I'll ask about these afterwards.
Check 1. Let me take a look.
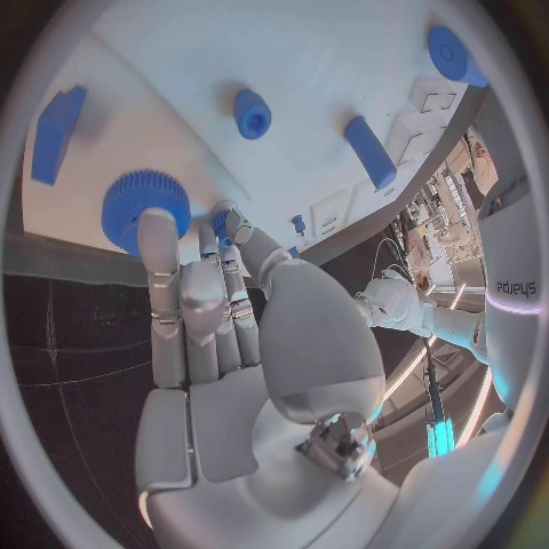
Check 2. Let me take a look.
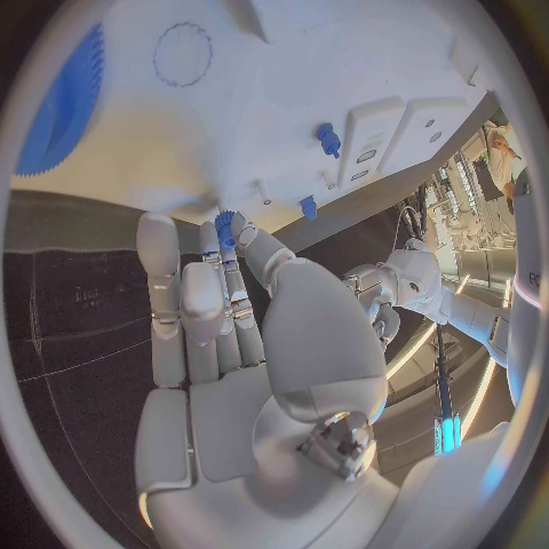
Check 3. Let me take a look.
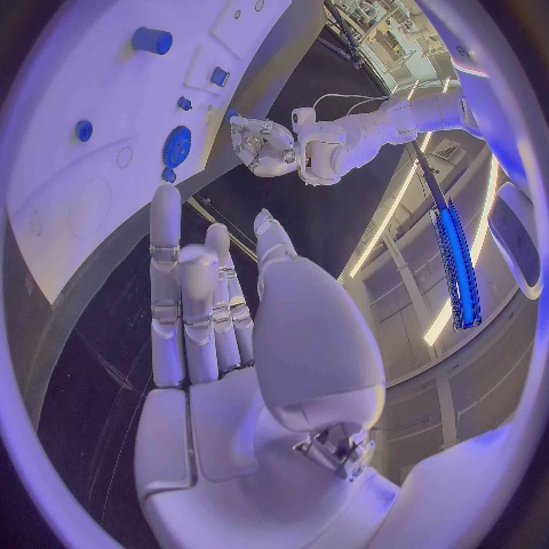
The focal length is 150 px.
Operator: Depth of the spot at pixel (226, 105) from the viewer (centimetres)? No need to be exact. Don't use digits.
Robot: twenty-four centimetres
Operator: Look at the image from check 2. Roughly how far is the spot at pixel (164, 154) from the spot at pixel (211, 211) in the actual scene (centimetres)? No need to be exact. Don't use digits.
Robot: eight centimetres
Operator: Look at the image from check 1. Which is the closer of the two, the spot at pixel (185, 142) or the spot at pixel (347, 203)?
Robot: the spot at pixel (185, 142)
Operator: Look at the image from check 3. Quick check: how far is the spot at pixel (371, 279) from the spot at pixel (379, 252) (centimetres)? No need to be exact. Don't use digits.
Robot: forty-six centimetres
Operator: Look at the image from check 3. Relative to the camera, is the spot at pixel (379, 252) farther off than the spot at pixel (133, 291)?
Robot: yes
